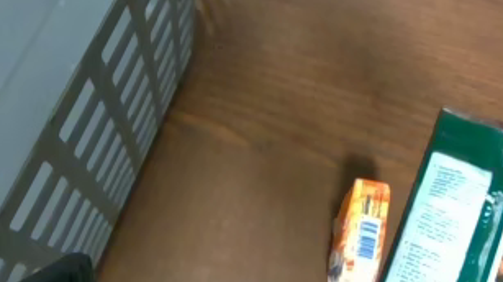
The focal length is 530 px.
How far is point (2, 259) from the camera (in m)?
0.186
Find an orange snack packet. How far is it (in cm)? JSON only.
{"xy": [359, 227], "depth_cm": 36.3}
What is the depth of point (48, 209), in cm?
21.4
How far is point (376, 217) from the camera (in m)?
0.368
